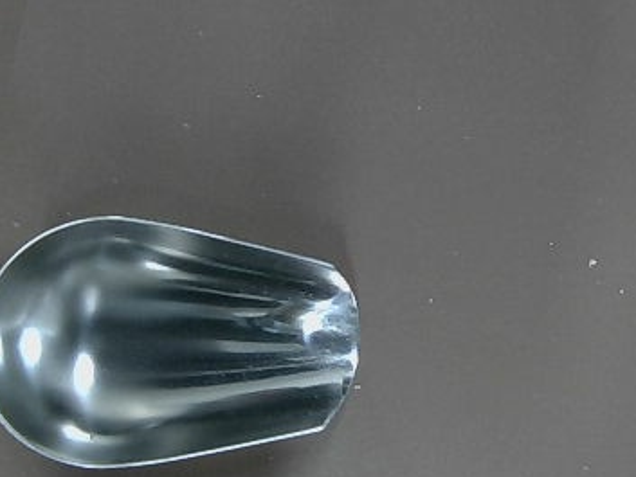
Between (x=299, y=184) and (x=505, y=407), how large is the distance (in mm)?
131

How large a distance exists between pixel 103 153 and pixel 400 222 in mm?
133

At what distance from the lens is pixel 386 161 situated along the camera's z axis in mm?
360

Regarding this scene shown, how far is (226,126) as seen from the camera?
365 mm

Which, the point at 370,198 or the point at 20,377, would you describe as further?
the point at 370,198

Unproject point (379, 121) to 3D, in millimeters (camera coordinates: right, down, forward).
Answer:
(27, -51, 360)

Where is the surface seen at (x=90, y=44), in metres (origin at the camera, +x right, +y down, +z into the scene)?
(-0.099, -0.085, 0.370)

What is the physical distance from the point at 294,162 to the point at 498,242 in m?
0.10

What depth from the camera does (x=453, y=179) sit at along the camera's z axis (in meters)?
0.36

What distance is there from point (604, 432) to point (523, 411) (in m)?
0.04

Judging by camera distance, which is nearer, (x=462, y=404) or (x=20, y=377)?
(x=20, y=377)

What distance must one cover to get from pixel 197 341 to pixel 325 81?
0.12 meters

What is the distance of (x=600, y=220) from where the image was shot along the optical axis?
0.35 m

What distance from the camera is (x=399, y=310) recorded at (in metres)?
0.36

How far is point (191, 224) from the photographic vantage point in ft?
1.20

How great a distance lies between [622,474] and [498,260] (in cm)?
10.6

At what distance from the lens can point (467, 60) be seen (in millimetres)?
357

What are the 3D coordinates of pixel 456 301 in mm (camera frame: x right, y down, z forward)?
(60, 27, 357)

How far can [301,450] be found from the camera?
36.1 centimetres

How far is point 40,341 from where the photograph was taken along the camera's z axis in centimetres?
32.8

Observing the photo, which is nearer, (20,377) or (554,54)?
(20,377)
